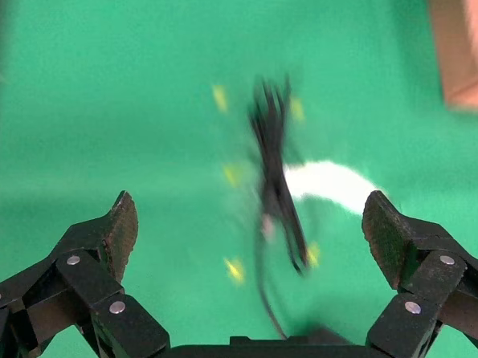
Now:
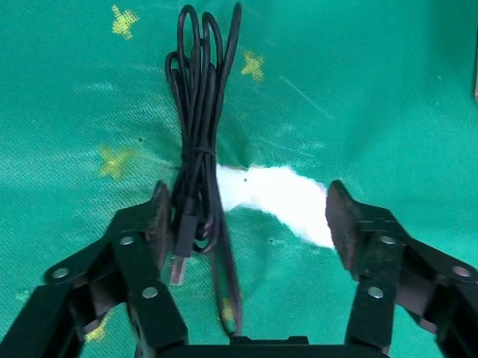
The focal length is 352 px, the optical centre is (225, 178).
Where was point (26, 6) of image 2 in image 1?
[165, 90]
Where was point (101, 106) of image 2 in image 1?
[213, 138]
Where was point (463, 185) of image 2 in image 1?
[449, 157]
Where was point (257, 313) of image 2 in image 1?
[326, 253]
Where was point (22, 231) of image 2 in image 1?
[181, 214]
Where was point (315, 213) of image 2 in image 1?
[351, 187]
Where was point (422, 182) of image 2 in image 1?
[419, 159]
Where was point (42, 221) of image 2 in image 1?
[191, 208]
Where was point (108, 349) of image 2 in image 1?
[240, 281]
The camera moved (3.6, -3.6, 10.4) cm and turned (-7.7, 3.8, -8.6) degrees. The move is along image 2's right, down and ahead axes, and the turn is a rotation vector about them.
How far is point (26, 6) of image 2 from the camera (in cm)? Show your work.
In image 1: (165, 90)
Lens distortion: small
With the camera's turn undone = (165, 90) rotated by (7.7, -3.8, 8.6) degrees = (156, 26)
Parallax in x = 156 - 26 = 130 px
Pixels from centre = 156 - 225 = -69 px
Depth = (focal length * move right - pixels from centre * move ahead) / parallax = (352 * 3.6 - (-69) * 10.4) / 130 = (1267.2 - (-717.6)) / 130 = 1984.8 / 130 = 15.3 cm
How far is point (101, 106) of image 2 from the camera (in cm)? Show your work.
In image 1: (213, 138)
Lens distortion: small
With the camera's turn undone = (213, 138) rotated by (7.7, -3.8, 8.6) degrees = (199, 86)
Parallax in x = 199 - 101 = 98 px
Pixels from centre = 199 - 225 = -26 px
Depth = (focal length * move right - pixels from centre * move ahead) / parallax = (352 * 3.6 - (-26) * 10.4) / 98 = (1267.2 - (-270.4)) / 98 = 1537.6 / 98 = 15.7 cm
